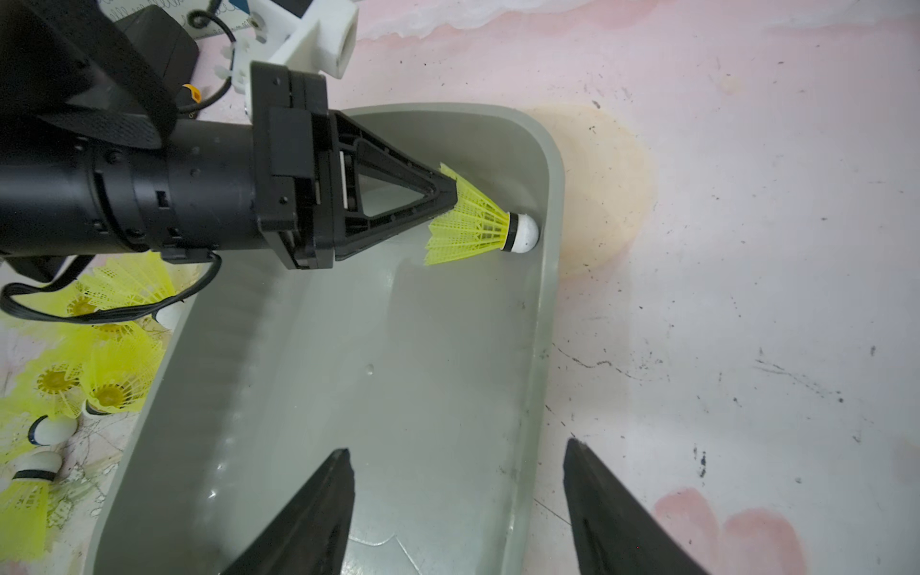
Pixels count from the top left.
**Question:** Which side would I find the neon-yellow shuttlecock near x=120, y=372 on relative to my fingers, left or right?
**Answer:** left

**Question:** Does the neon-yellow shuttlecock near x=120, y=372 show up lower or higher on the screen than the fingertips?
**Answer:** higher

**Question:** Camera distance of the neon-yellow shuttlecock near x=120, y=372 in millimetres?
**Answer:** 284 millimetres

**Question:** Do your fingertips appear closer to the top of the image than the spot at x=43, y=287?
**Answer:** no

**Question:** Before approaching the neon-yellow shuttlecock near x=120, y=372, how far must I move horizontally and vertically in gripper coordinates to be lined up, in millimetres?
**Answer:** 300 millimetres to the left, then 107 millimetres down

